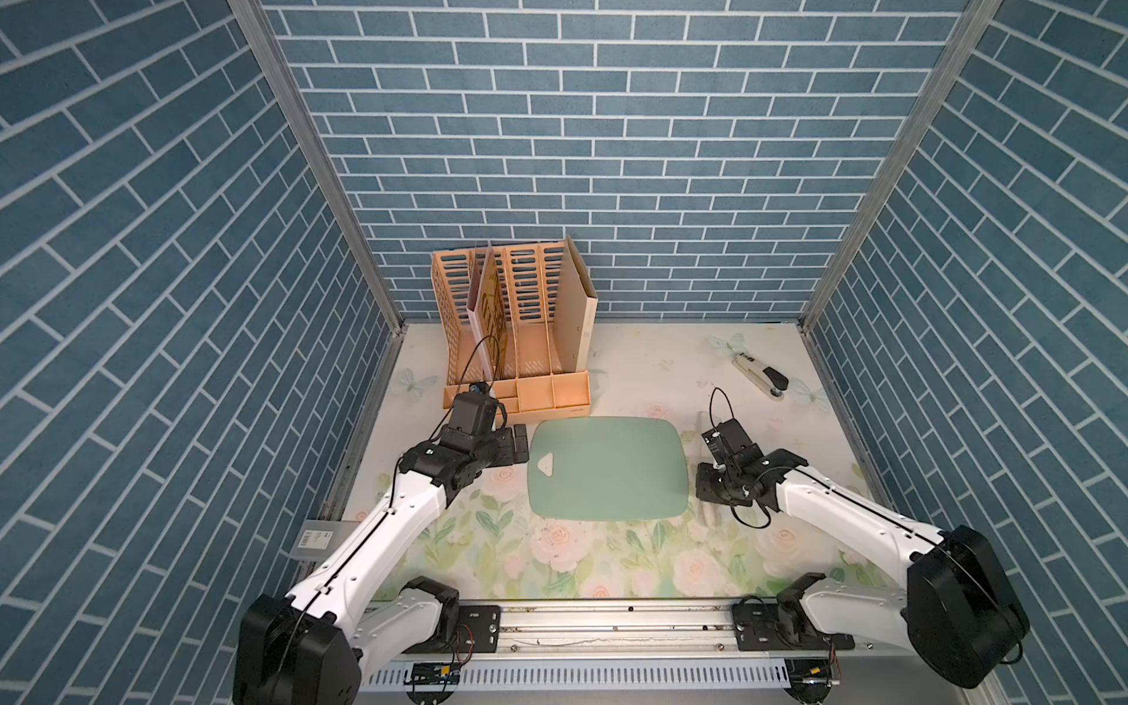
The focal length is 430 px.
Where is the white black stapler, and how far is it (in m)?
(774, 383), 1.053 m
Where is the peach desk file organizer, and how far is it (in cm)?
(519, 324), 120.6 cm
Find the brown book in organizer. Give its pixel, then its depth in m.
(486, 298), 0.898 m
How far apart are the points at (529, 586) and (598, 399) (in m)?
0.443
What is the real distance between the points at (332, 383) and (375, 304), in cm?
29.1
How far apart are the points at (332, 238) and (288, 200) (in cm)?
16.5
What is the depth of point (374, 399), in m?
1.116
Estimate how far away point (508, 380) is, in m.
0.984
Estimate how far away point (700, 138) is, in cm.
88.2
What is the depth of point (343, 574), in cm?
43.3
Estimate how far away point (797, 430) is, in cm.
103.1
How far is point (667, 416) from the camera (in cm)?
103.5
